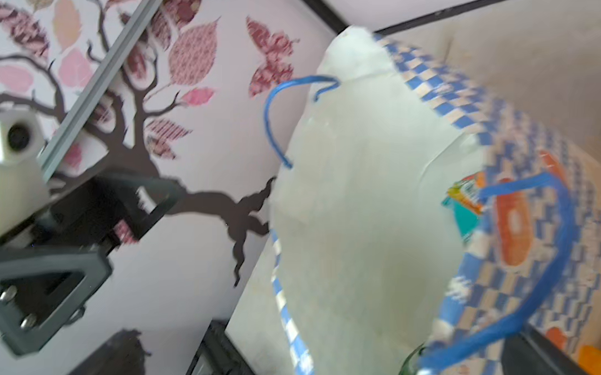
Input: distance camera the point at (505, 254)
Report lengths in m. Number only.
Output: 0.195
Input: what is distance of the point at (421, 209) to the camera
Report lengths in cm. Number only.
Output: 49.7
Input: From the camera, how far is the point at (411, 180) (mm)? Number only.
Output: 485
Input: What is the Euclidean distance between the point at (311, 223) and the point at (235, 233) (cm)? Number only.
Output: 54.3
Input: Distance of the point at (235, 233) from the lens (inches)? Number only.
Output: 35.2
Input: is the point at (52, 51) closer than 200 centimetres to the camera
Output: Yes
